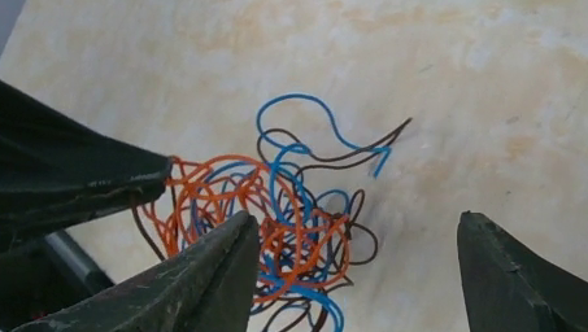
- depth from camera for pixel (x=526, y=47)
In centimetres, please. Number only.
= 27.1
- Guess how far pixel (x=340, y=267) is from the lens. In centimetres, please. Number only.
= 31.3
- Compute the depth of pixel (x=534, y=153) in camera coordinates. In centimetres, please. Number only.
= 25.8
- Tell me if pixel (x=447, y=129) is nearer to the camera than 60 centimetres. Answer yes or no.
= Yes.
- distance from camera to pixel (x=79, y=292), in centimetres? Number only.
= 45.5
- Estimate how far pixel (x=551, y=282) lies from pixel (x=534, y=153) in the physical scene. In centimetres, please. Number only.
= 18.5
